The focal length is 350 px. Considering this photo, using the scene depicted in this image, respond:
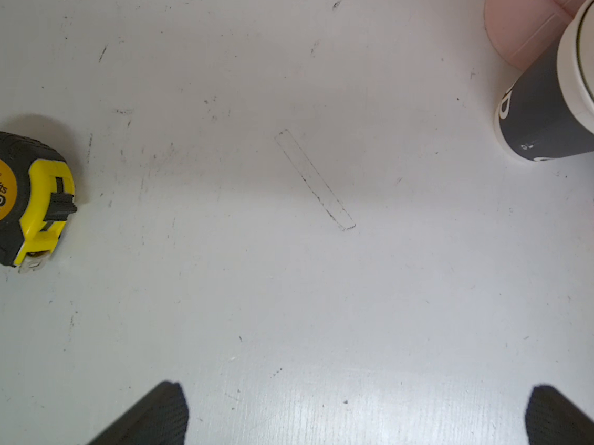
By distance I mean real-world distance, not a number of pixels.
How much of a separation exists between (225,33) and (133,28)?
0.068 metres

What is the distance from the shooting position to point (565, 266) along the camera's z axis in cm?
26.0

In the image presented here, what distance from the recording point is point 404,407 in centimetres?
26.1

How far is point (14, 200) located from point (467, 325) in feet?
1.046

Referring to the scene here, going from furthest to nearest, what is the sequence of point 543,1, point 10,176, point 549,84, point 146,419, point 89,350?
point 89,350 > point 10,176 > point 543,1 > point 549,84 > point 146,419

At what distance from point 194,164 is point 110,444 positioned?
22.1 cm

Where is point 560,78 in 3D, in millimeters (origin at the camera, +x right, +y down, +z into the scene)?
(151, -77, 175)

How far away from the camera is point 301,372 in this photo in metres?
0.268

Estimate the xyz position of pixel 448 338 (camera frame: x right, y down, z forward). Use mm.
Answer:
(120, 85, 262)

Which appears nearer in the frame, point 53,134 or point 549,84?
point 549,84

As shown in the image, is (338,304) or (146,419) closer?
(146,419)

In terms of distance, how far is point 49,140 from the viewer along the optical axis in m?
0.288

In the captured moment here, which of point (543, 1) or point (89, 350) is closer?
point (543, 1)

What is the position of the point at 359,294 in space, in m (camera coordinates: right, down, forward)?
(0.050, 0.052, 0.269)

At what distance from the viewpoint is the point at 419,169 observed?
27.2 centimetres

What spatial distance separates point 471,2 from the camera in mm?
278

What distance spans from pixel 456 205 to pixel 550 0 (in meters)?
0.147

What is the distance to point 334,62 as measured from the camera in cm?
28.1

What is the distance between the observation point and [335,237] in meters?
0.272

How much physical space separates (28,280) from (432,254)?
11.46 inches

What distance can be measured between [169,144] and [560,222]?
0.320 metres

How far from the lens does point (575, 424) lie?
0.223 feet

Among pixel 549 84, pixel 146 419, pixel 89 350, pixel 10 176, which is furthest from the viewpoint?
pixel 89 350
